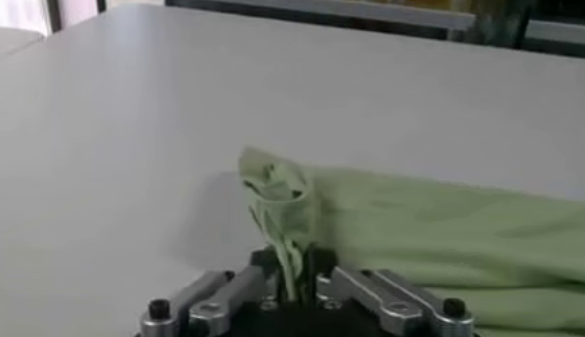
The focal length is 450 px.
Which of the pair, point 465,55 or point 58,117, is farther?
point 465,55

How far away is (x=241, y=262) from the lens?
0.241 m

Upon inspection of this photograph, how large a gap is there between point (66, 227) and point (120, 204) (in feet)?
0.110

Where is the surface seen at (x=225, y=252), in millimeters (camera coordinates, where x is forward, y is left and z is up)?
(245, 37, -46)

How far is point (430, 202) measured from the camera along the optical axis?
0.280 metres

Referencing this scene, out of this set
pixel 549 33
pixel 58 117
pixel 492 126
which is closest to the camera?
pixel 58 117

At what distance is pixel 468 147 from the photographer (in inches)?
14.48

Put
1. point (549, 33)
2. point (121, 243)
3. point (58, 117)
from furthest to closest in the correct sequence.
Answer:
1. point (549, 33)
2. point (58, 117)
3. point (121, 243)

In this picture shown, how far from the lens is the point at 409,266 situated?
0.262m

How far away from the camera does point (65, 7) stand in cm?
185.8

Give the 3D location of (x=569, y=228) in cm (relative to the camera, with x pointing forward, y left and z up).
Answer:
(27.1, -16.2, -3.5)

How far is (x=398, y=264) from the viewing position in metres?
0.262

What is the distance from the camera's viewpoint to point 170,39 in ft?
1.702

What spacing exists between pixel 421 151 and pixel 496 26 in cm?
79.5

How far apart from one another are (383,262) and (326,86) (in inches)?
9.05

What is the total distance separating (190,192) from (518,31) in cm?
95.2

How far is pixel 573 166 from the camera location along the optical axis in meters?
0.359

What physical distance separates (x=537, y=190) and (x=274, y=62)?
0.931 feet

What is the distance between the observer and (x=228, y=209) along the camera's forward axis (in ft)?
0.904

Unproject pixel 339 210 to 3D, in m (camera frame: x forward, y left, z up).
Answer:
(0.282, -0.028, -0.026)

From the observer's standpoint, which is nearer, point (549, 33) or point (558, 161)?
point (558, 161)

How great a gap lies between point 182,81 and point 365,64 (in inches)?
8.24
